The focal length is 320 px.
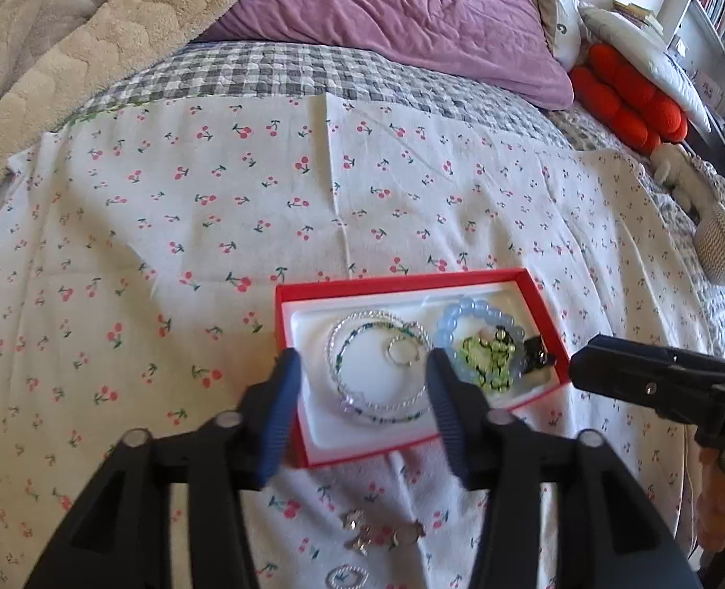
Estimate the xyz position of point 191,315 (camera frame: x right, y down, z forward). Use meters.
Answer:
(-0.105, 0.014, 0.179)

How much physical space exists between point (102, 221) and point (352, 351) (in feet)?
0.69

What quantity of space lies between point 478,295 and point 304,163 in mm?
185

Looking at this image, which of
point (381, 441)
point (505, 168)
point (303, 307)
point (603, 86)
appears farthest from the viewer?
point (603, 86)

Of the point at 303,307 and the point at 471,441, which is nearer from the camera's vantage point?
the point at 471,441

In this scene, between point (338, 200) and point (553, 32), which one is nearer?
point (338, 200)

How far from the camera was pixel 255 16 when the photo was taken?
0.33 m

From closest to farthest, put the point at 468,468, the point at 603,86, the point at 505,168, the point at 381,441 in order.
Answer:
the point at 468,468 → the point at 381,441 → the point at 505,168 → the point at 603,86

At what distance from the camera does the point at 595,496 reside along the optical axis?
4.5cm

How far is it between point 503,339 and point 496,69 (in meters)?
0.55

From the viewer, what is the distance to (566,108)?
1.793 ft

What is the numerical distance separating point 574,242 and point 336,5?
1.603 ft

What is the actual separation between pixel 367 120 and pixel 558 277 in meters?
0.25

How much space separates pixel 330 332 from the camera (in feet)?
0.57

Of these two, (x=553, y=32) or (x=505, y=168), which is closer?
(x=505, y=168)

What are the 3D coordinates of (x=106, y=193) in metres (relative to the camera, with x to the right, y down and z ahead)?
(-0.209, -0.078, 0.192)

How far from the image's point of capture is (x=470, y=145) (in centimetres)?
33.0

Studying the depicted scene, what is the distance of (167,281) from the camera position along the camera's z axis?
0.18 meters

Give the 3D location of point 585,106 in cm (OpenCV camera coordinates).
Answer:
(61.2, -50.1, 61.5)

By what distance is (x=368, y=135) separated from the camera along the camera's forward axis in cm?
28.6

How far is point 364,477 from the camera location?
17.1 cm

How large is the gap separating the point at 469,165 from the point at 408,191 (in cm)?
9.6

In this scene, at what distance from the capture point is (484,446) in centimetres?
7.0
